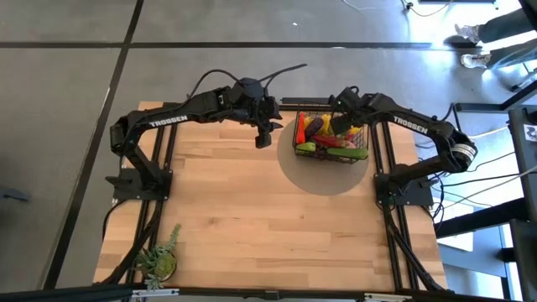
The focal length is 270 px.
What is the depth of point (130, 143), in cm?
67.2
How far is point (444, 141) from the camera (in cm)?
66.7
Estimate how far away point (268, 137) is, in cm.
75.9
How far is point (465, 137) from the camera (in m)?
0.690
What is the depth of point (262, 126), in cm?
78.9
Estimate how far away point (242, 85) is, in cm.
65.7
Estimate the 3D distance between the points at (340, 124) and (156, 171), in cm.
65.6
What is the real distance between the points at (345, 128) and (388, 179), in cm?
23.4
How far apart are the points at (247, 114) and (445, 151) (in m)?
0.518
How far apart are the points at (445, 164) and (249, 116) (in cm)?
53.1
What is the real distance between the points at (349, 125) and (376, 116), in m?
0.186
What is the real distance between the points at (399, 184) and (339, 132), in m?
0.268
